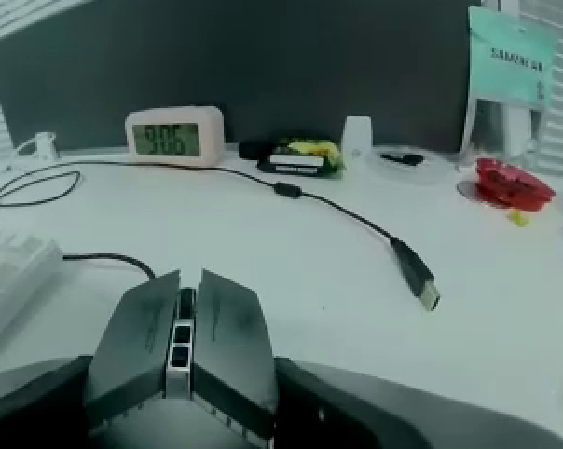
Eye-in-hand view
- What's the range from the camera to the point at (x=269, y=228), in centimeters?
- approximately 23.5 cm
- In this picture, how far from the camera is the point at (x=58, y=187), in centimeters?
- approximately 29.3 cm
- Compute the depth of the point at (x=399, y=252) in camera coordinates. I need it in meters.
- approximately 0.201 m
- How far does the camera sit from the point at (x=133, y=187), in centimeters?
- approximately 29.7 cm
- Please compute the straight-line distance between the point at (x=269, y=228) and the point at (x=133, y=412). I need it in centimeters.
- approximately 17.5 cm
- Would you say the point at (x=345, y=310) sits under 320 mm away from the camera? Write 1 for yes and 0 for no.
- 1
